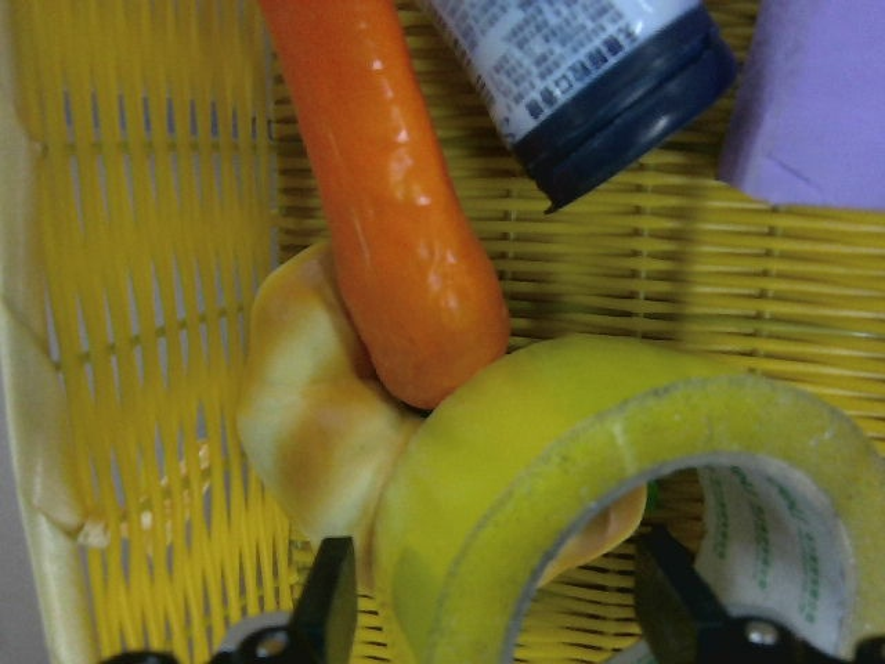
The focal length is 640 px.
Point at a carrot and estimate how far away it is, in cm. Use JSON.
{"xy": [393, 209], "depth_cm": 14.0}
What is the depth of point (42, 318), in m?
0.138
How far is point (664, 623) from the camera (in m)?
0.110
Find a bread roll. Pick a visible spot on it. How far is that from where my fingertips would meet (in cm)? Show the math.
Where the fingertips would meet: pixel (494, 568), depth ≈ 16.0 cm
Bread roll: pixel (311, 430), depth ≈ 16.1 cm
Ahead = object depth − fingertip depth = 16.1 − 16.0 = 0.1 cm
Right of the fingertips ≈ -4.6 cm
Down from the fingertips ≈ -3.4 cm
Distance = √(ahead² + right² + down²) = √(0.1² + (-4.6)² + (-3.4)²) = 5.7 cm
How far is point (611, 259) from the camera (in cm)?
17.2
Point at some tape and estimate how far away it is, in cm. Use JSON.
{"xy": [553, 457], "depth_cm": 11.0}
